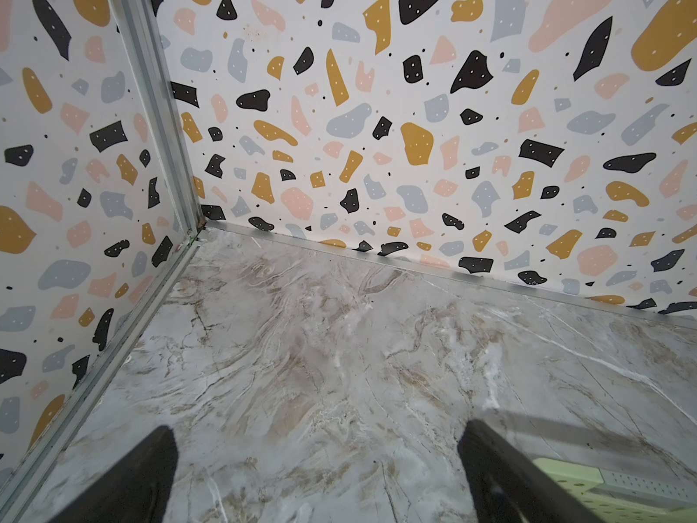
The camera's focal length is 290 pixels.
Query: Find the depth of the bin at (629,486).
A. 269 mm
B. 129 mm
Result: A
Query: What distance separates the surface at (492,37) from the camera?
A. 231 mm
B. 342 mm
Result: B
Query: Is the surface at (602,453) at less than 100 mm from the camera?
A. Yes
B. No
Result: B
